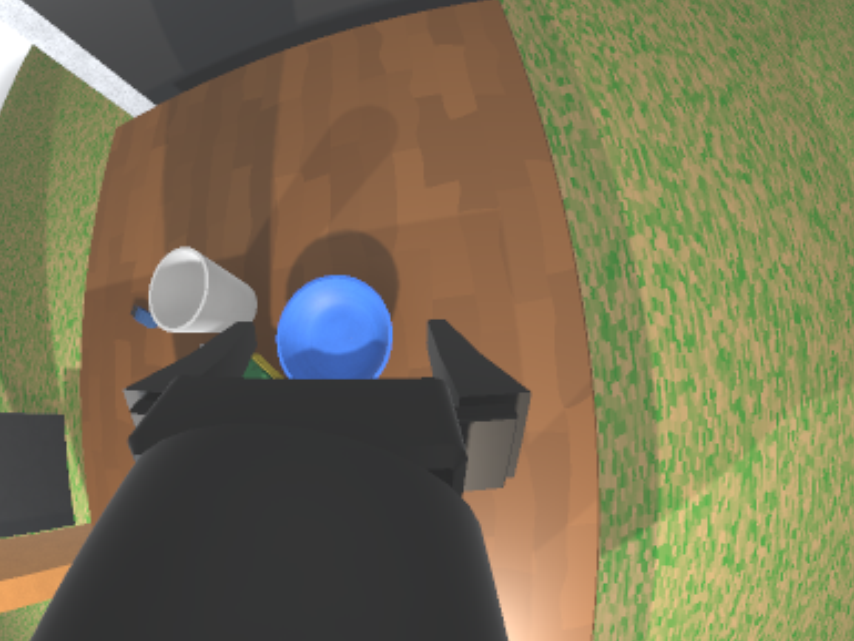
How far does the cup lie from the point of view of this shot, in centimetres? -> 33.4
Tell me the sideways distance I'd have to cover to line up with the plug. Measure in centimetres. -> left 24.2
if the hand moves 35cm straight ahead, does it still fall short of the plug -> no
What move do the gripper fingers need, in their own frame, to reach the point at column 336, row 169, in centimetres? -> left 2.4, then up 5.2, then forward 24.5
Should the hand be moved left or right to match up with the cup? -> left
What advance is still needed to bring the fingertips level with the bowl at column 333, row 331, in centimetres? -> 16.2
